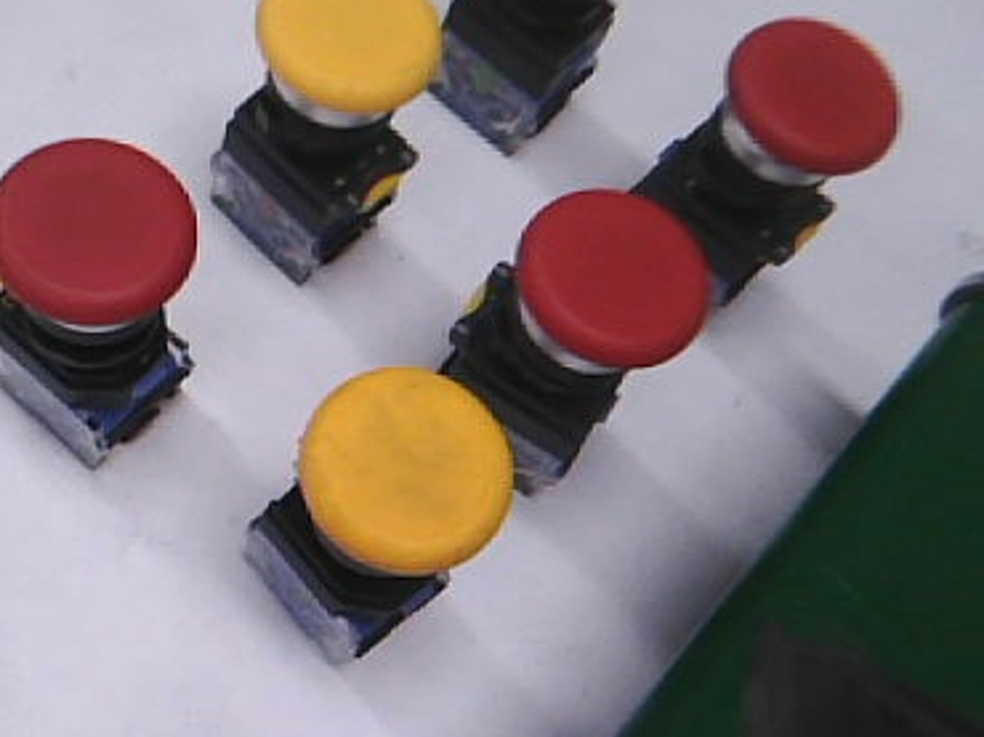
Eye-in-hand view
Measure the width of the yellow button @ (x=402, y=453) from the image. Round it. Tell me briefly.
Close to 4 centimetres.
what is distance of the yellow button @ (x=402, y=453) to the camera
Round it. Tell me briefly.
The yellow button @ (x=402, y=453) sits about 23 centimetres away.
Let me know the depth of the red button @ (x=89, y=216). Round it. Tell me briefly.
About 24 centimetres from the camera.
